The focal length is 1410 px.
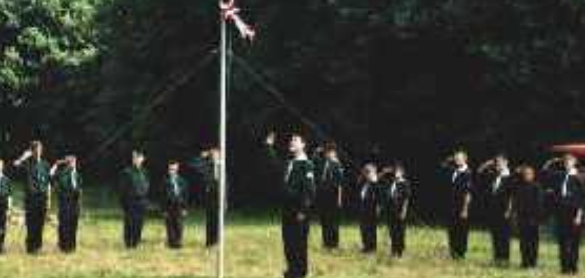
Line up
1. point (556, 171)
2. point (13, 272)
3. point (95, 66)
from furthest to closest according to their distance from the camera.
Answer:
point (95, 66) > point (556, 171) > point (13, 272)

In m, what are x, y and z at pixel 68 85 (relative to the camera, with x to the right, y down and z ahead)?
(-10.68, -2.57, 66.87)

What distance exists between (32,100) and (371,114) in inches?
1120

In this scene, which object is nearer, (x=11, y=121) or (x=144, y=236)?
(x=144, y=236)

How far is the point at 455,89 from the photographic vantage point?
140 feet

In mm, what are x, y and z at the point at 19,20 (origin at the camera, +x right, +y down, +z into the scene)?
(-13393, -5868, 68811)

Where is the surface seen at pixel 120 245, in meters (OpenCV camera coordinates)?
(-3.76, 2.34, 30.84)

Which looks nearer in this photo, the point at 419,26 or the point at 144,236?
the point at 144,236

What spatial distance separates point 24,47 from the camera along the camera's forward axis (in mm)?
68747

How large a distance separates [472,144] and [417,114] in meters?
2.79

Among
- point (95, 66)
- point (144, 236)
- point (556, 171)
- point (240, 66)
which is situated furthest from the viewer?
point (95, 66)

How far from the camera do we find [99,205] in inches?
2060

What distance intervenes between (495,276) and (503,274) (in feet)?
2.16

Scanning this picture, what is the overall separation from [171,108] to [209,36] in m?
3.23

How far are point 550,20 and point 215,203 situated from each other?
11629mm

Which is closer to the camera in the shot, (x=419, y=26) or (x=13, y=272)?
(x=13, y=272)

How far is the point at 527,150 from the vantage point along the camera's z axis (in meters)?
40.1

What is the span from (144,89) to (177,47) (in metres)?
2.03

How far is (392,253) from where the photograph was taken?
93.7 feet

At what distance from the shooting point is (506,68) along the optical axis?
39.1 meters

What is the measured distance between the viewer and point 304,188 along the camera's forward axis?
20805 mm

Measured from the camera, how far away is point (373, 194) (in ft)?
97.4

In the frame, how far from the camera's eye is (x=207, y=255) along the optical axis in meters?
27.8
